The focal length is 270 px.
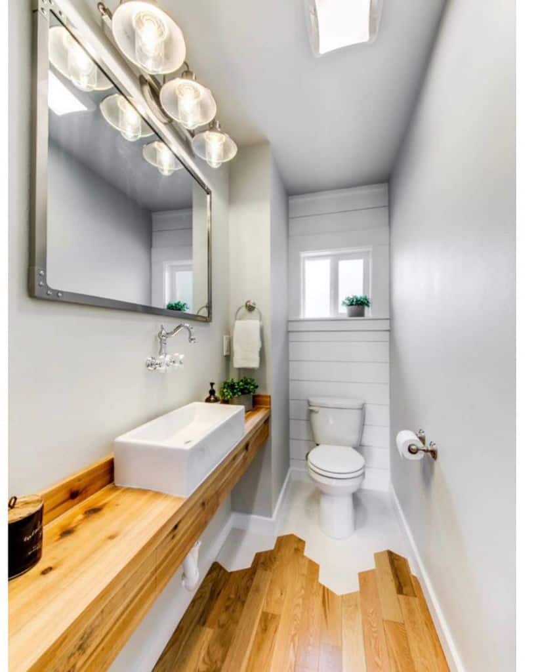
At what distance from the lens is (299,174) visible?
86.4 inches

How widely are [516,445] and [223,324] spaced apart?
4.97ft

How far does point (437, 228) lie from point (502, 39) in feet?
1.93

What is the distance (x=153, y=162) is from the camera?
1230 millimetres

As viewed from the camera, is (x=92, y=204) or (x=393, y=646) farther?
(x=393, y=646)

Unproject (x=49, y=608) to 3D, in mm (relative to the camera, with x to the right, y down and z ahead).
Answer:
(-385, 479, 482)

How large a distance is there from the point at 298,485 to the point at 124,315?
6.68 feet

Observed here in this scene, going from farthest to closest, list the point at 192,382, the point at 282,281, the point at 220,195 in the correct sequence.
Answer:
the point at 282,281 > the point at 220,195 > the point at 192,382

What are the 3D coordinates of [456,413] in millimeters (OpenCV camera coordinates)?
(674, 280, 988)

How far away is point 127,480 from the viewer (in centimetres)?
87

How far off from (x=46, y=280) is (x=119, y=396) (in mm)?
441

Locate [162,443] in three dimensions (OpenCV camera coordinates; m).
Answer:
(-0.33, 0.33, 0.85)

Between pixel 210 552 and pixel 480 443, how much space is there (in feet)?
4.96

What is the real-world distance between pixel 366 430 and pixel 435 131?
201 cm

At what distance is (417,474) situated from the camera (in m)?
1.47

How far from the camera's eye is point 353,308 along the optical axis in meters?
2.36

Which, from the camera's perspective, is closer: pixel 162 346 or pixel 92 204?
pixel 92 204

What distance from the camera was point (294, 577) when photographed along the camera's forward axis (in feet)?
4.76

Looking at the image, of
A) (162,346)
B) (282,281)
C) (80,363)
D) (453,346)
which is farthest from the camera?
(282,281)

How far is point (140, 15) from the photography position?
85cm

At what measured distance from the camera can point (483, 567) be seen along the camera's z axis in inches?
31.3

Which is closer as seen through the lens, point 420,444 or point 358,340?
point 420,444

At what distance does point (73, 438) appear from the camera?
808 millimetres
